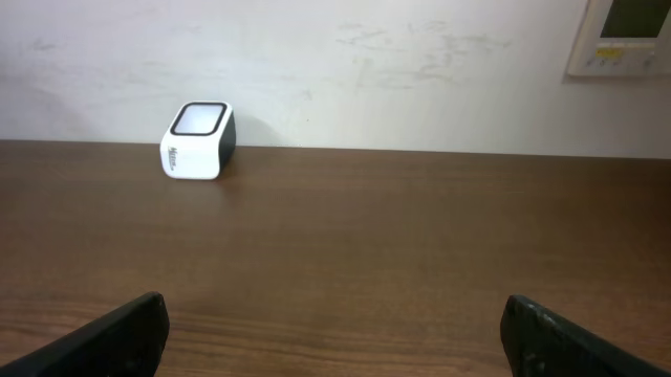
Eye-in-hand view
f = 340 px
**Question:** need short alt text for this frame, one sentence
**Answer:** A small white and black device sits at the back of a dark wooden table against a scuffed white wall.

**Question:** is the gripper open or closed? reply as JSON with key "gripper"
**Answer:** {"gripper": "open"}

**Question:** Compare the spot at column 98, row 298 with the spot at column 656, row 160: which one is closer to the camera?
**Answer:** spot at column 98, row 298

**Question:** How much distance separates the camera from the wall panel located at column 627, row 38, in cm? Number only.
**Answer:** 50.9

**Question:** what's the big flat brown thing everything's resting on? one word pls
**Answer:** Table

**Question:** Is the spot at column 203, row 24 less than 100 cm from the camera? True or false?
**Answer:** true

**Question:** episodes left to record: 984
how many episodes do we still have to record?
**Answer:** 984 episodes

